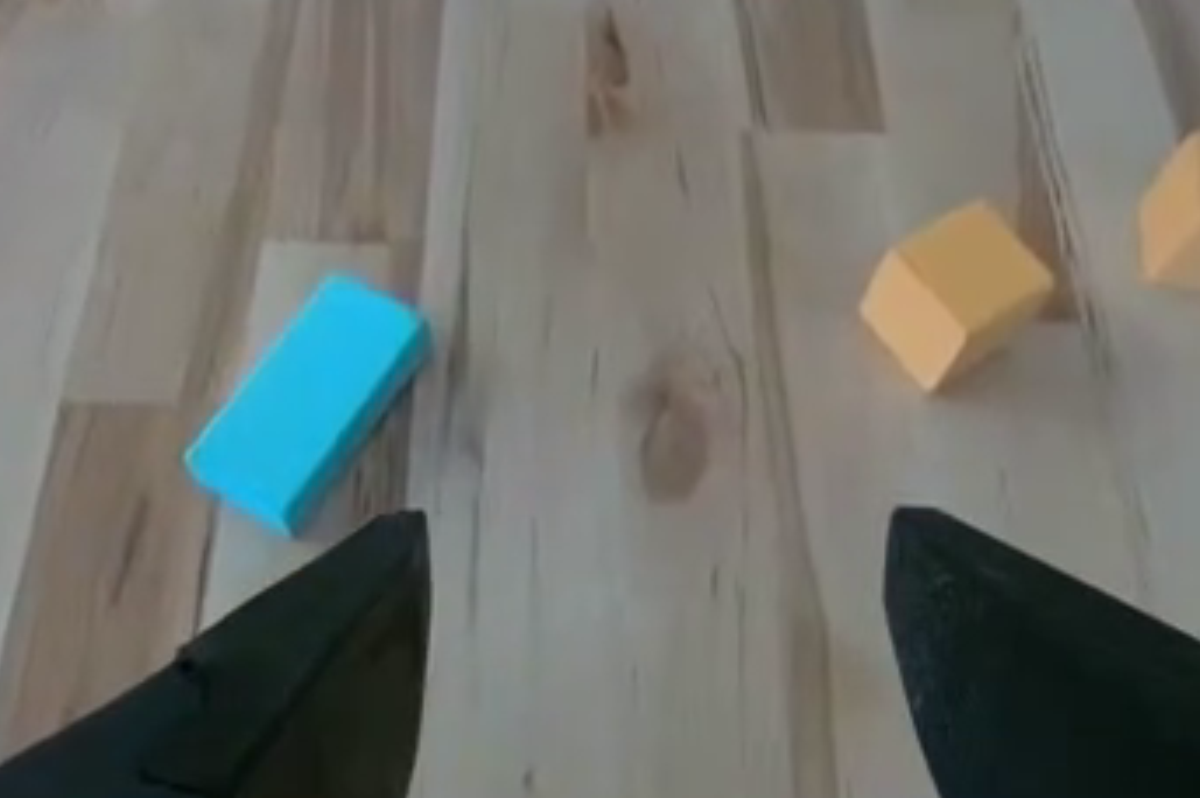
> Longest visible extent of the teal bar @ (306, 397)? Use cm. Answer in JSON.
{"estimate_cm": 6.3}
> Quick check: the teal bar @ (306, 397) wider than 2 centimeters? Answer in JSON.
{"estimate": true}
